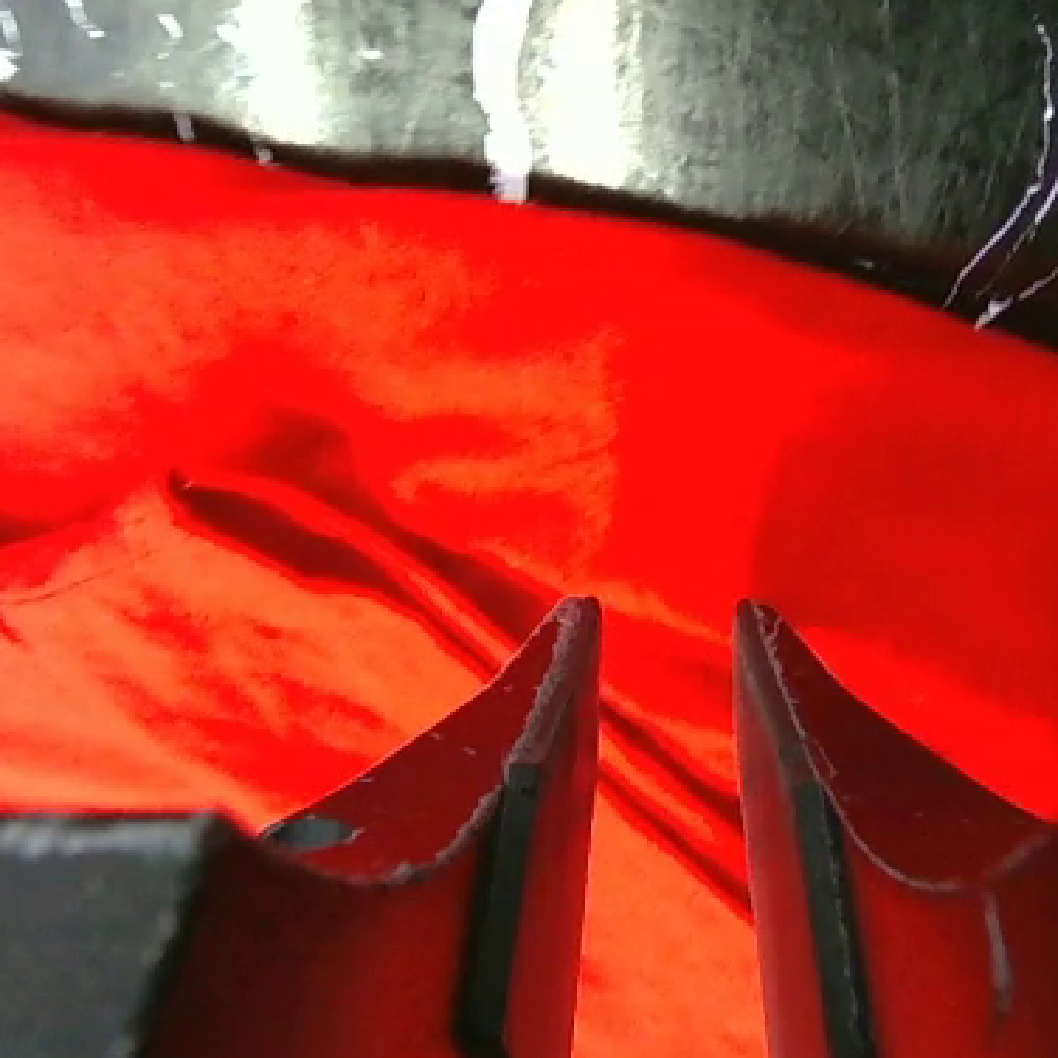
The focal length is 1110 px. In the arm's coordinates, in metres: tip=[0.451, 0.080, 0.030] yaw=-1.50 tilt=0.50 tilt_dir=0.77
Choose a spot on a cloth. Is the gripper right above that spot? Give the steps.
Cloth: pixel (187, 462)
Spot straight below the gripper: (682, 592)
Gap right in the picture ≈ -0.073 m
Gap up in the picture ≈ 0.013 m
Picture right, in the arm's axes = (cos(yaw), sin(yaw)) = (cos(-1.50), sin(-1.50)) = (0.071, -0.997)
Picture up, in the arm's axes = (-sin(yaw), cos(yaw)) = (0.997, 0.071)
Move = gap right · picture right + gap up · picture up = -0.073 · (0.071, -0.997) + 0.013 · (0.997, 0.071) = (0.008, 0.074) m
Target = tip + move = (0.451, 0.080) + (0.008, 0.074) = (0.459, 0.154) m
Length of the move = √(0.008² + 0.074²) = 0.074 m
Lined up (within 0.02 m)? 0.074 ≥ 0.02, so no
